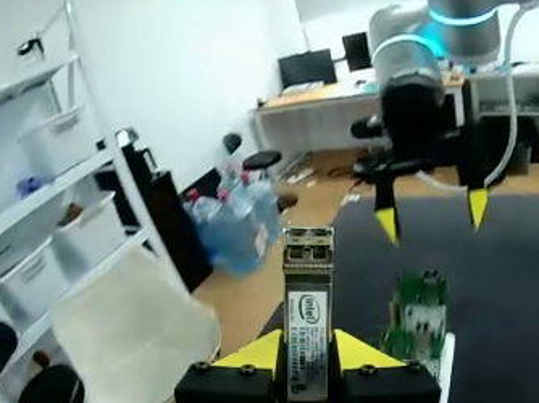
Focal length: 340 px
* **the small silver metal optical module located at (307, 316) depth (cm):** 11.2
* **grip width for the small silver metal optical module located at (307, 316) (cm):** 1.6
